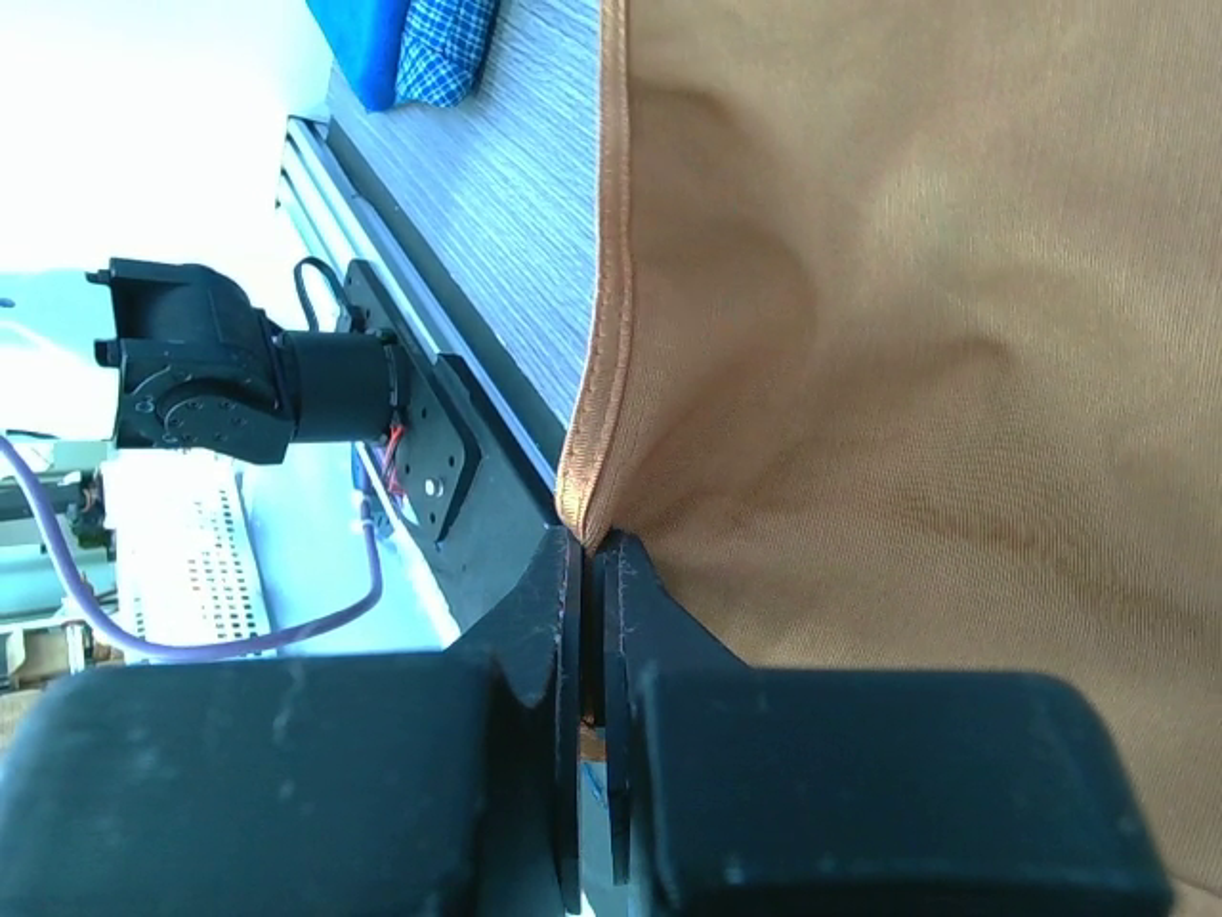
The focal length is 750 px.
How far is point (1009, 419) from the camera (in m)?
0.14
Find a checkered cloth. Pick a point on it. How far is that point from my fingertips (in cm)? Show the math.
Where the fingertips would meet: at (599, 548), depth ≈ 14.9 cm
Checkered cloth: at (447, 33), depth ≈ 33.3 cm
Forward = object depth − fingertip depth = 33.3 − 14.9 = 18.4 cm
Right of the fingertips ≈ -7.2 cm
Down from the fingertips ≈ -20.9 cm
Distance = √(forward² + right² + down²) = √(18.4² + (-7.2)² + (-20.9)²) = 28.8 cm
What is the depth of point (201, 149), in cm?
59.4
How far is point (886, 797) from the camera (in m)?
0.03
